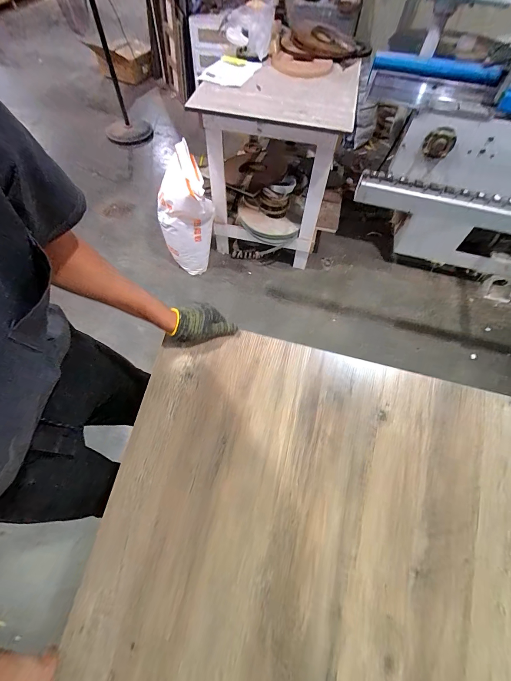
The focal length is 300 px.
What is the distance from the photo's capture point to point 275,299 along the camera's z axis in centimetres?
183.0

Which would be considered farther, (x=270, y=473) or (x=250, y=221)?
(x=250, y=221)

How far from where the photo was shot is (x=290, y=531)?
0.585m

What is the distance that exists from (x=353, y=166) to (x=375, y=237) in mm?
632

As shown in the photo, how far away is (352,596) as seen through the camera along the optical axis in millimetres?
560

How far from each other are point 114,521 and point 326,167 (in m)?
1.508

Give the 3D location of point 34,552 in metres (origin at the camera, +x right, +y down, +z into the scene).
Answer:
(-0.781, 0.751, 1.059)

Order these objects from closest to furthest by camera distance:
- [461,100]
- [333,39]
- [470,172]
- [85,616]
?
[85,616] → [461,100] → [470,172] → [333,39]

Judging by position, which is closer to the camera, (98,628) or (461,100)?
(98,628)

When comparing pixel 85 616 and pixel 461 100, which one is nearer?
pixel 85 616

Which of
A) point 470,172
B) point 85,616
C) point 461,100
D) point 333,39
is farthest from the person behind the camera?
point 333,39

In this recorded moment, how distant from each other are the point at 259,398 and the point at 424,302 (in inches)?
65.38

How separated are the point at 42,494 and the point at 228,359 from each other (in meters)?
0.451

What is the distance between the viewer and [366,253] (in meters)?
2.042

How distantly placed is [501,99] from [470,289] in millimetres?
1011

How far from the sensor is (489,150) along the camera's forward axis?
4.306 feet

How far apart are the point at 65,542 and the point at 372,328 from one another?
173.0 cm

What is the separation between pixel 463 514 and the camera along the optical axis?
599 millimetres

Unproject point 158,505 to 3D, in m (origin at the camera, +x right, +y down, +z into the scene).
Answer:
(-0.193, 0.328, 0.595)

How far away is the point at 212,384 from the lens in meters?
0.655

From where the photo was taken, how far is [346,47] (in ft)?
5.302

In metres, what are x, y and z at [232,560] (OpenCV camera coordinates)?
(-0.043, 0.417, 0.566)

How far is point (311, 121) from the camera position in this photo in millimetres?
1215
